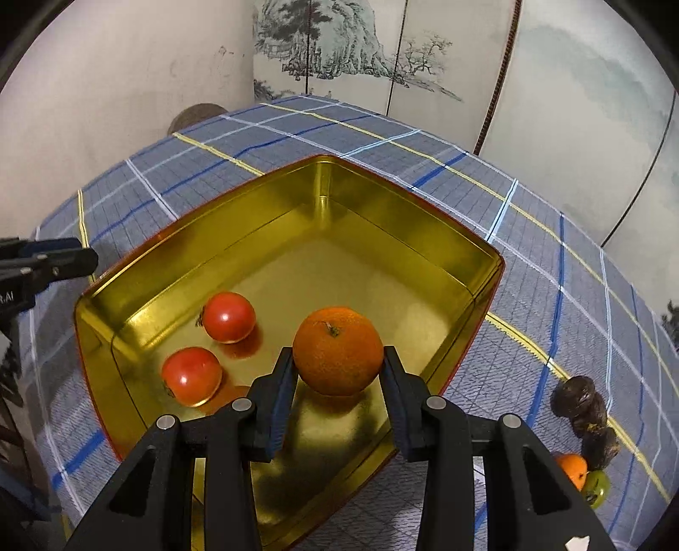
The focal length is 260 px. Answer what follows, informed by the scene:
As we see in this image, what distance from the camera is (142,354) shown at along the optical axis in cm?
13.8

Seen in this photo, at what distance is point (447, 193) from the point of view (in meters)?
0.28

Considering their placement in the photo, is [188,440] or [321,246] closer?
[188,440]

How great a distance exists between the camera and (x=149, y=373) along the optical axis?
0.13m

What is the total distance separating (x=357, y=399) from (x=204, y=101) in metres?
1.77

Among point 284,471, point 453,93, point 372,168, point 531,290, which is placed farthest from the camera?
point 453,93

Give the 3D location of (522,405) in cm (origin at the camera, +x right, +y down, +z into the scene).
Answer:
(13.1, 8.4, 13.6)

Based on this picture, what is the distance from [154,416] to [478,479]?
0.20m

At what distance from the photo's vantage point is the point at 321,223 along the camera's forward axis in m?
0.22

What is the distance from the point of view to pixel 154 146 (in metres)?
0.34

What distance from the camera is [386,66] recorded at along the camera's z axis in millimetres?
759

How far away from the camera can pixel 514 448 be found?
51mm

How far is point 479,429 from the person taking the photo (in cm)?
6.5

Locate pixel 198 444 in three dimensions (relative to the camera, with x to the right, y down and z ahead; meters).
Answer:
(-0.042, 0.048, 0.061)

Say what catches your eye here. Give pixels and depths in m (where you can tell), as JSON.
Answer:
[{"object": "gold tin", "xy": [408, 204], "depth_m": 0.188}, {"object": "green fruit", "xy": [596, 488]}]

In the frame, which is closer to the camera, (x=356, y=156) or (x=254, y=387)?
(x=254, y=387)

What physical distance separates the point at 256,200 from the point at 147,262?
0.09 metres

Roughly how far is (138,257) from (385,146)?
0.35m
